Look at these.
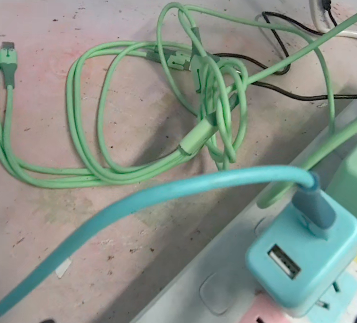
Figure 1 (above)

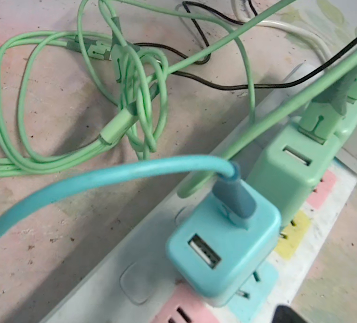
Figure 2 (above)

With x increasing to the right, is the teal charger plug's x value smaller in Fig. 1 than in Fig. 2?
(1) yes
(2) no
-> (2)
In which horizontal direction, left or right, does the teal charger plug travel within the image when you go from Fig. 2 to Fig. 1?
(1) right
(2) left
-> (1)
